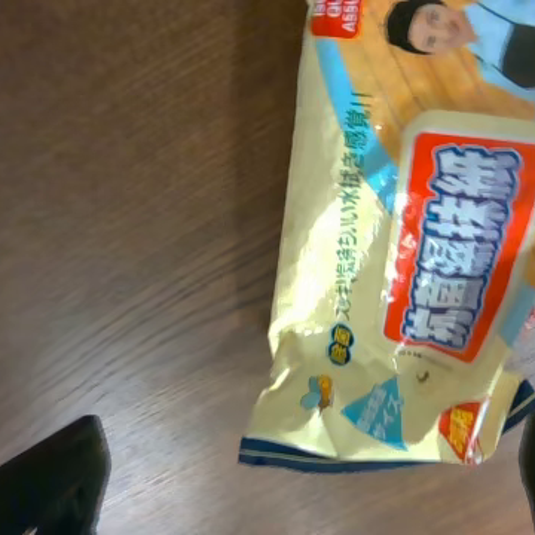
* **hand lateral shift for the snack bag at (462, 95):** right 4.8 centimeters
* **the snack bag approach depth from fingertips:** 9.5 centimeters
